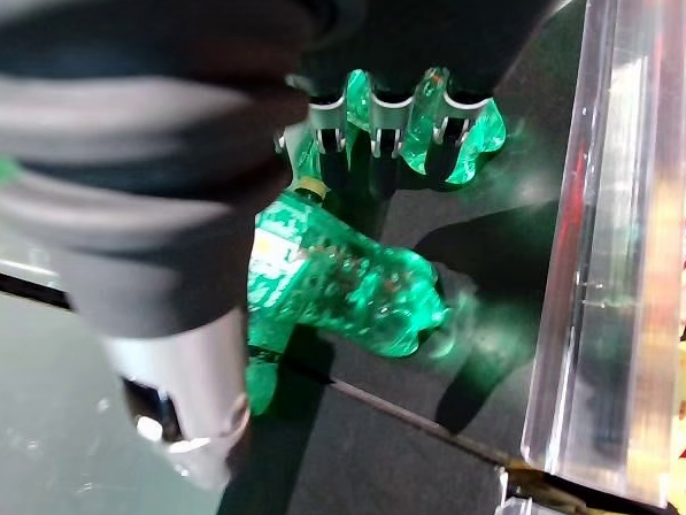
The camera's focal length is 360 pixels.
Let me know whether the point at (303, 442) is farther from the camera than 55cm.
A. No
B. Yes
A
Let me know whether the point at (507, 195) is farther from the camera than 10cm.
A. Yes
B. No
A
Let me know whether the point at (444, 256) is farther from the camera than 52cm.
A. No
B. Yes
A
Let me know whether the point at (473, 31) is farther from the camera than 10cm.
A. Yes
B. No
B
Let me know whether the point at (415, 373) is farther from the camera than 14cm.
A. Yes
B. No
A
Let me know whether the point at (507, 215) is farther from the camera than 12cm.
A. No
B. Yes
B
